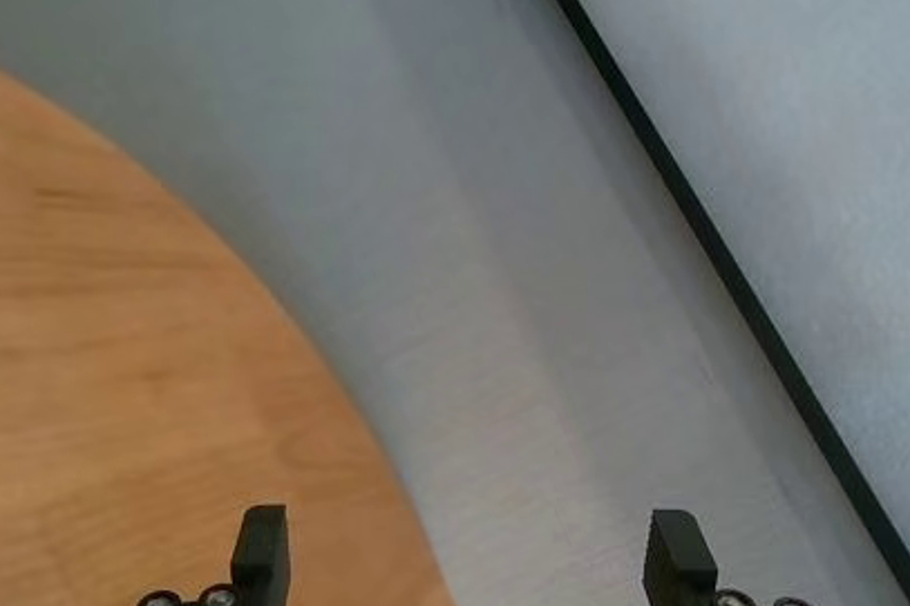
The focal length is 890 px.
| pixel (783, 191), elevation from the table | 292 mm |
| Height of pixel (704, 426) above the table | 191 mm |
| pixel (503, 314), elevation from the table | 110 mm |
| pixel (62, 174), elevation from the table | 0 mm |
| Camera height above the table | 265 mm |
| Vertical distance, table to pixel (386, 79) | 105 mm |
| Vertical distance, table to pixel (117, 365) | 0 mm |
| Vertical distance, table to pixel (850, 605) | 213 mm |
